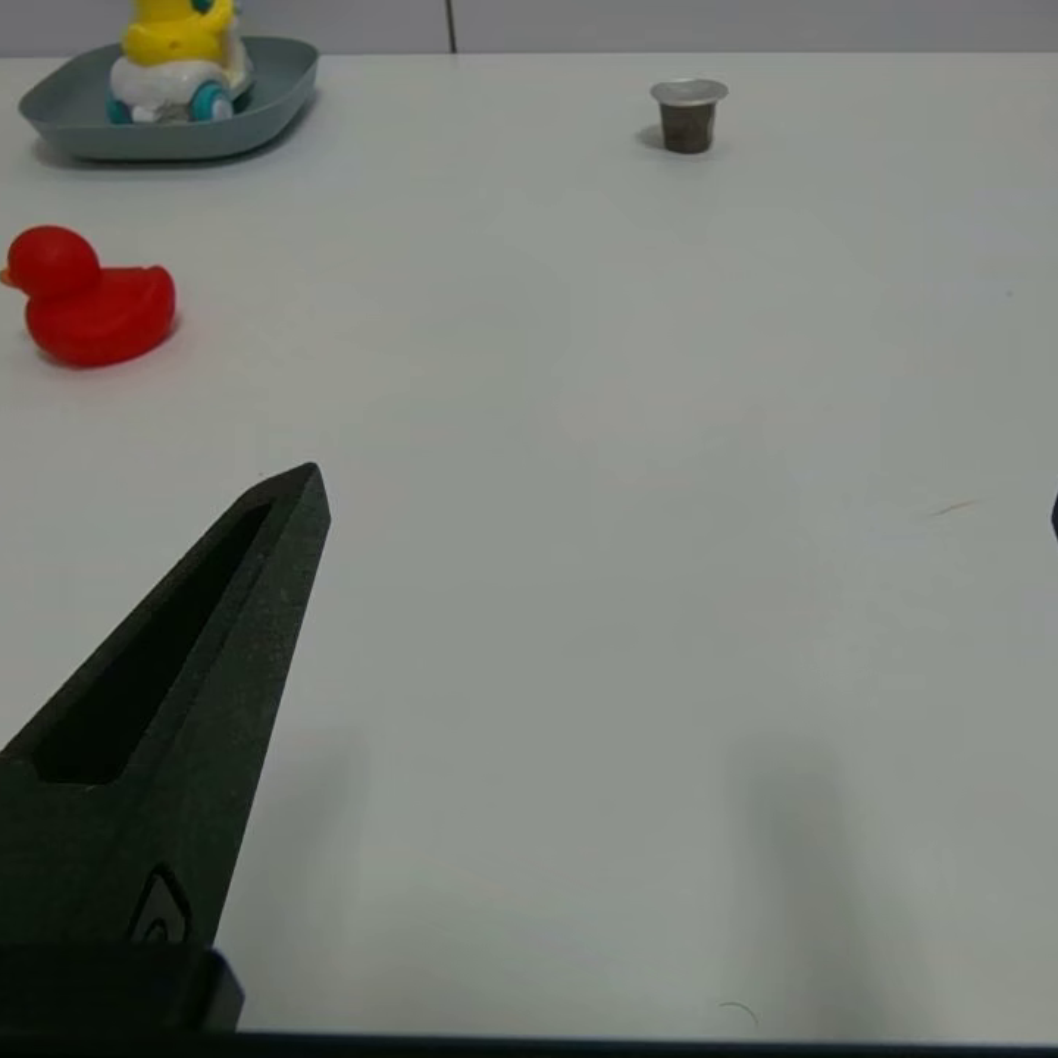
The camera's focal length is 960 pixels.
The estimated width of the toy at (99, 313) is 36 mm.
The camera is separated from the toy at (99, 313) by 323 mm.
